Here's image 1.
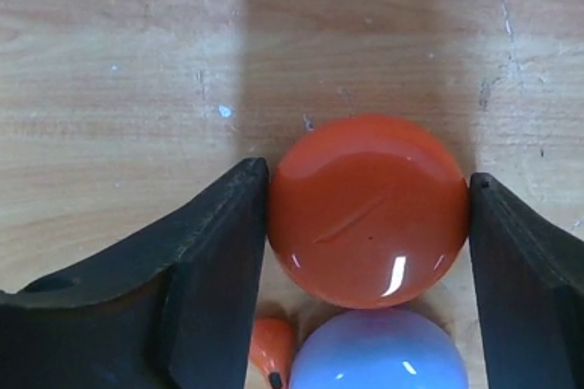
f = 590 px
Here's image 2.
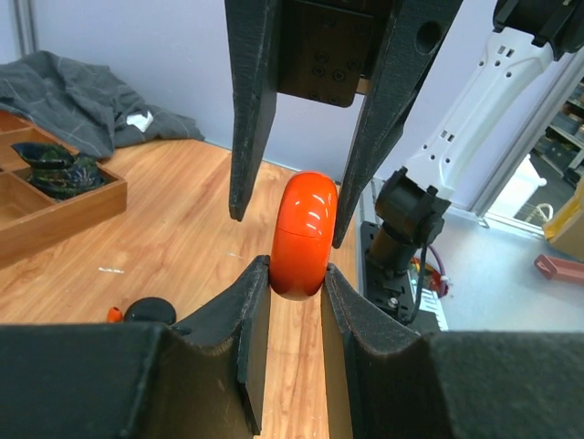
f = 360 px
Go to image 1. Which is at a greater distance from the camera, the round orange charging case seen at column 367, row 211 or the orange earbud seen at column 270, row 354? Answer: the orange earbud
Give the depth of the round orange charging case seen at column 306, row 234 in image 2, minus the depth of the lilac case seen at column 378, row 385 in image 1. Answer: -1.4 in
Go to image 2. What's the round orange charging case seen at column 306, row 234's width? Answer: 0.8 in
